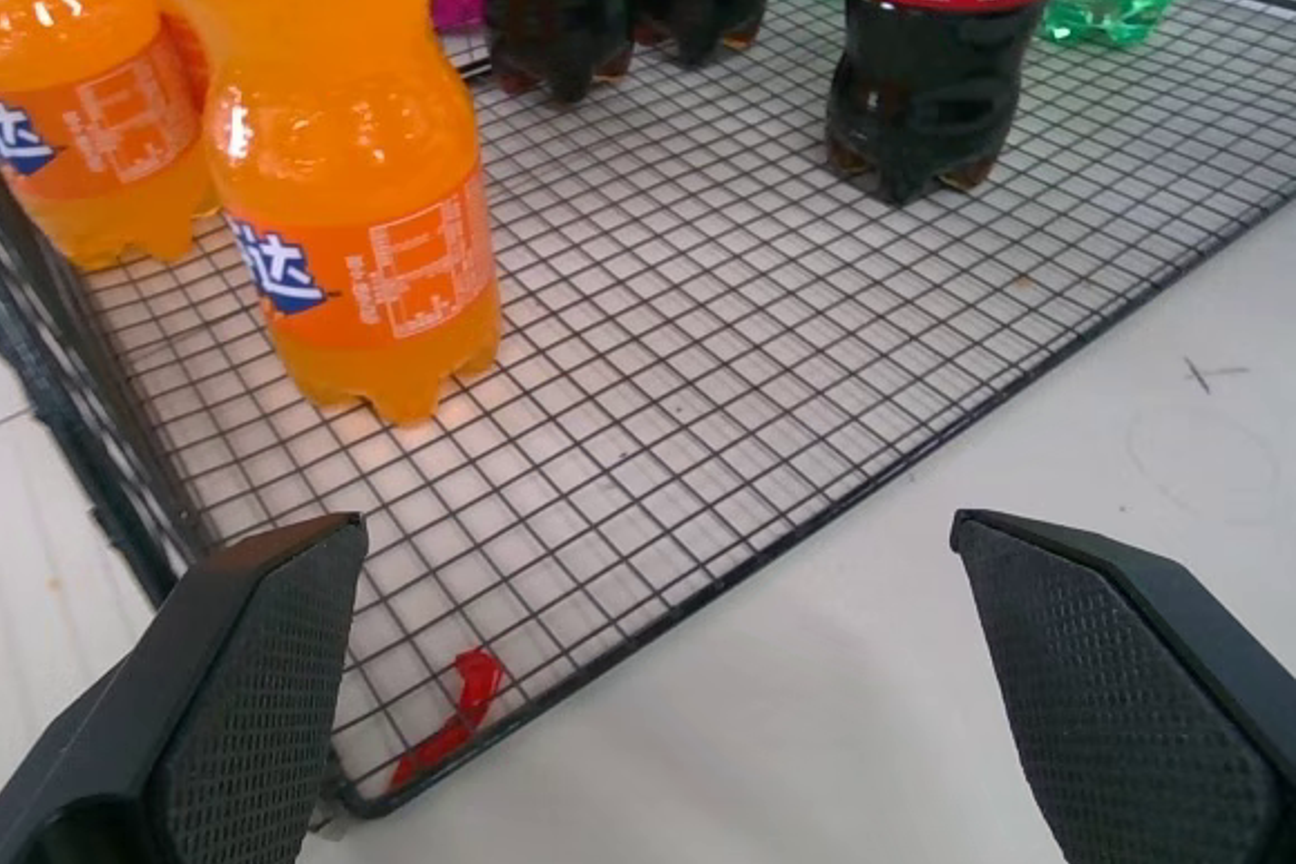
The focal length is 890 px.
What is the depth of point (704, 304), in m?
0.266
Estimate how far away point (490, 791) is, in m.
0.173
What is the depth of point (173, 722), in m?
0.063
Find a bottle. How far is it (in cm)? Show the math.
Position in the image: (340, 126)
Opposite edges: (215, 178), (474, 132)
Size in pixels = √((474 − 215)² + (178 − 132)²) = 263 px
Physical size ≈ 5.8 cm
Distance from the camera = focal length × physical size ÷ size in pixels = 890 × 5.8 ÷ 263 = 19.6 cm
